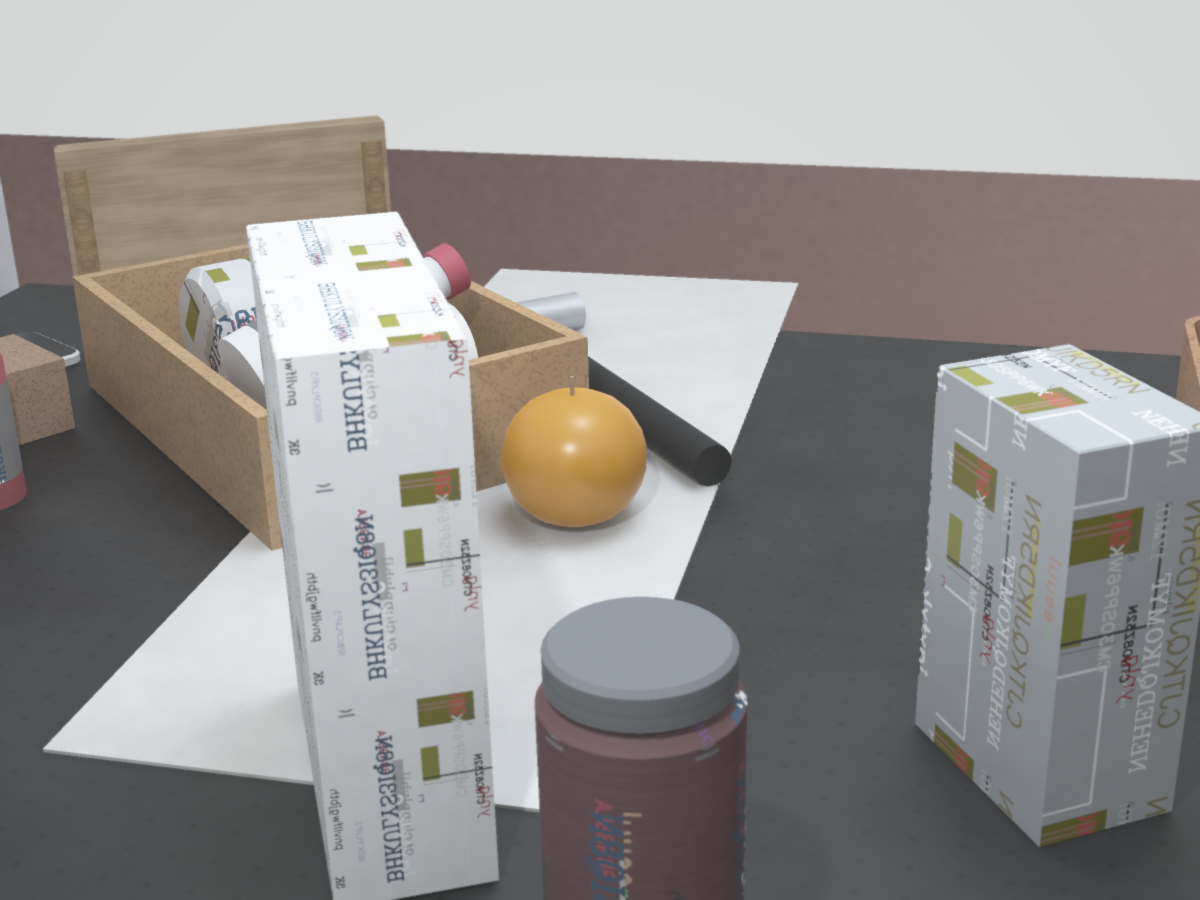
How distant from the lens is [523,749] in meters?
0.68

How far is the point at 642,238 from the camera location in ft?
15.27

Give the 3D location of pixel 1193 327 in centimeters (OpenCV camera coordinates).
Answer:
(33.0, -6.8, 91.1)

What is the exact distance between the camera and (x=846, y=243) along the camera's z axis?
4.56 meters

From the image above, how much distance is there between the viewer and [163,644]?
768 mm

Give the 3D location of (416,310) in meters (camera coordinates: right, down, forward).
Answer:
(-0.061, -0.046, 0.543)

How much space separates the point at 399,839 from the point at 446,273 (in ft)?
1.41

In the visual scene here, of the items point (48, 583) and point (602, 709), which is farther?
point (48, 583)

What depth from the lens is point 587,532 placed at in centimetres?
86.7

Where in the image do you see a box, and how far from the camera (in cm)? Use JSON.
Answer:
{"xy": [1060, 587], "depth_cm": 57.5}

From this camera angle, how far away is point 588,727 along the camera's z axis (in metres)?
0.47

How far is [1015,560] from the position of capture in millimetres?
599

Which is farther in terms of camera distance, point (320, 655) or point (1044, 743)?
point (1044, 743)

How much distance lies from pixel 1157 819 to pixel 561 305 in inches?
24.34

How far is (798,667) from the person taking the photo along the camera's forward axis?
739mm

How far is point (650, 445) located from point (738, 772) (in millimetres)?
470

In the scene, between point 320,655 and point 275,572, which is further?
point 275,572

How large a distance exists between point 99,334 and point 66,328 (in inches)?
7.13
